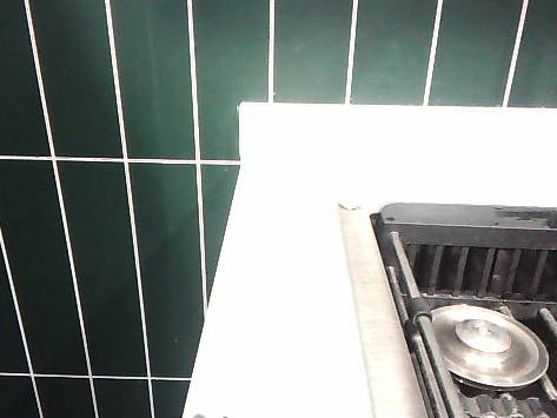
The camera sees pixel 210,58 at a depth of 0.525 m.
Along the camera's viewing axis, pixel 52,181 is 0.580 m out.
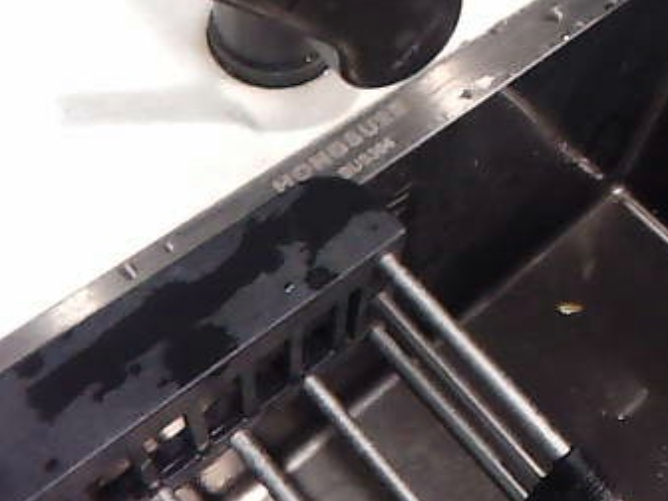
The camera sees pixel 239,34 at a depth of 0.322 m.
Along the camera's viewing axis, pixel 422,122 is 0.326 m out.
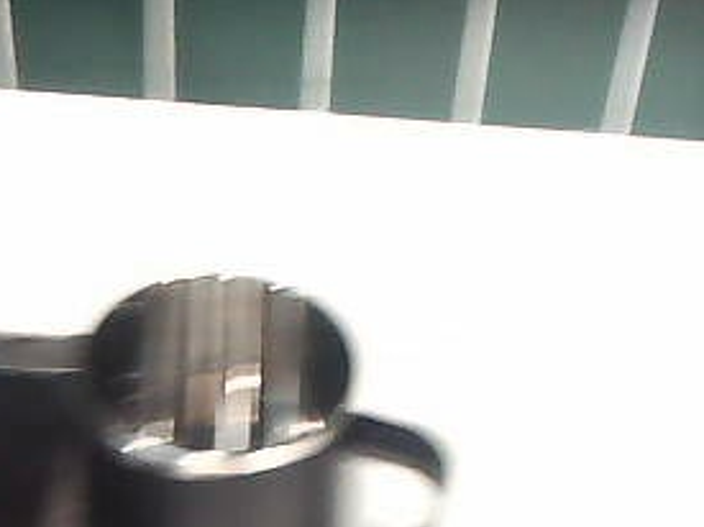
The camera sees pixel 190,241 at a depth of 0.582 m.
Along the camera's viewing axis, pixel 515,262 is 0.589 m out.
